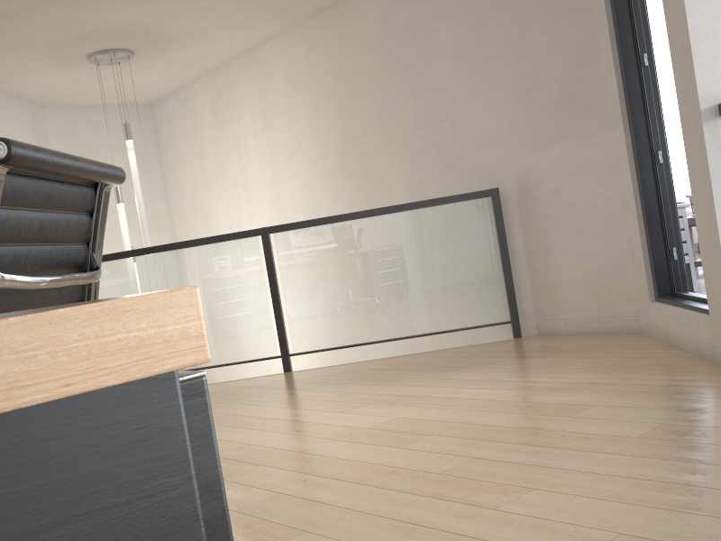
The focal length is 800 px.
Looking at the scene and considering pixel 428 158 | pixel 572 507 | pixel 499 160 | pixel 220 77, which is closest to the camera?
pixel 572 507

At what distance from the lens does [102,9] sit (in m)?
5.54

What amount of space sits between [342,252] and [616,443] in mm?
3022

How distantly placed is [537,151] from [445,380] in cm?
176

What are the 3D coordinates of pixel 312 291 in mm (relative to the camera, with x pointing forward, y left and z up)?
(5426, 329, -144)

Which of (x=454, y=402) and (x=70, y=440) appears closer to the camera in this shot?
(x=70, y=440)

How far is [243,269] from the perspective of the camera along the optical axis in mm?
5453

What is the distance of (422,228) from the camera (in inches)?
211

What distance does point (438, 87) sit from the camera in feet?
18.6

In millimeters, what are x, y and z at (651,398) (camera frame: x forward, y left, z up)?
(3146, -1124, -494)

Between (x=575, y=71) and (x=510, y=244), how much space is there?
3.89ft

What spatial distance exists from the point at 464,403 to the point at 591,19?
2.52m

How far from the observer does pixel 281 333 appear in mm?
5430

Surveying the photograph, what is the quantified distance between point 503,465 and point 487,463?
0.23ft

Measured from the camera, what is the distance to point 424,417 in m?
3.41

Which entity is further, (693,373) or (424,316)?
(424,316)

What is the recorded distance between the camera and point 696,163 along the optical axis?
3.50 meters

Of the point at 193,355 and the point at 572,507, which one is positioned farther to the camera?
the point at 572,507

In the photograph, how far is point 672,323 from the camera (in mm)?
4176

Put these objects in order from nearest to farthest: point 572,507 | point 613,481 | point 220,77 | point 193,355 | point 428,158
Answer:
point 193,355
point 572,507
point 613,481
point 428,158
point 220,77

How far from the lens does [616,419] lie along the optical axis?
9.54 feet

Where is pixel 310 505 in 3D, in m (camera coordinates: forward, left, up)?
(2.45, 0.15, -0.72)

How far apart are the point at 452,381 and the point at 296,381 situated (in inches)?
47.5
